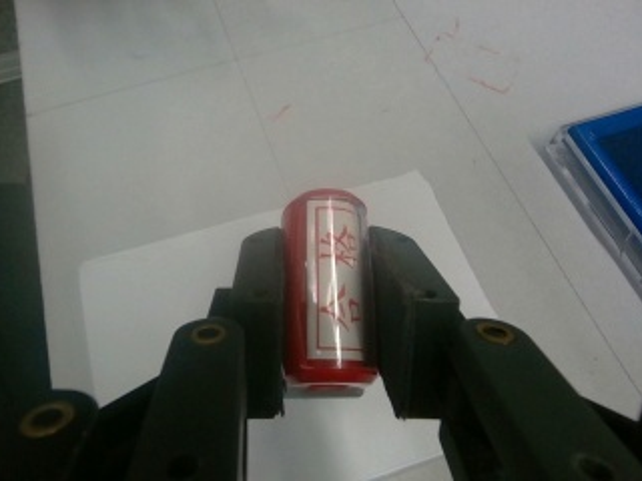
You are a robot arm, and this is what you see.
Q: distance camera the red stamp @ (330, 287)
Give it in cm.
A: 9.1 centimetres
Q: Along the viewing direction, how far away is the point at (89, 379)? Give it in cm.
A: 15.3 centimetres
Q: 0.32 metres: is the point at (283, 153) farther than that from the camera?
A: no
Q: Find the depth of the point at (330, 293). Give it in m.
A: 0.090 metres
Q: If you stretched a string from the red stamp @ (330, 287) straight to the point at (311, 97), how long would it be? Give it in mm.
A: 144 millimetres
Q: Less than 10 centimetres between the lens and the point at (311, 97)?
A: no
